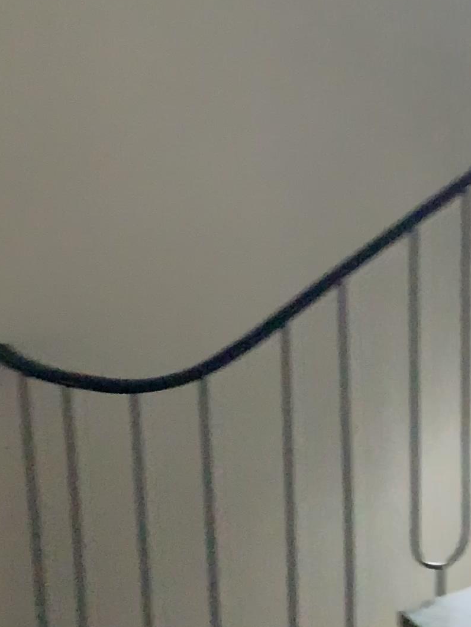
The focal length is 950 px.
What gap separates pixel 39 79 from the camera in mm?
1986

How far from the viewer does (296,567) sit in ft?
8.10

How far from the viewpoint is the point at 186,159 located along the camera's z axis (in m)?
2.13

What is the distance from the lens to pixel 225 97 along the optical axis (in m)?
2.13

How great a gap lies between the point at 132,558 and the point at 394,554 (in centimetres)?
71

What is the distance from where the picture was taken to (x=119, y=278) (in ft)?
7.05

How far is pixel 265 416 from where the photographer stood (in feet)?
7.71

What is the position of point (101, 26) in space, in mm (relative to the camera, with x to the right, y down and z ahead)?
(-289, -622, 2002)

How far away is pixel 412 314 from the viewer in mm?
2408

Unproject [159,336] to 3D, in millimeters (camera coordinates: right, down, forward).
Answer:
(-178, 54, 2215)

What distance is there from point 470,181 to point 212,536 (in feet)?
3.56

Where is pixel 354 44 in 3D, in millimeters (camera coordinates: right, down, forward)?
(280, -633, 2200)

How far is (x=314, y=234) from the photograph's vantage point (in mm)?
2282

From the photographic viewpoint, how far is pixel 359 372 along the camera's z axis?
240 cm

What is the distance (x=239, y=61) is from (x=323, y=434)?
3.10 feet

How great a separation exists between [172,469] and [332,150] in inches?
33.7
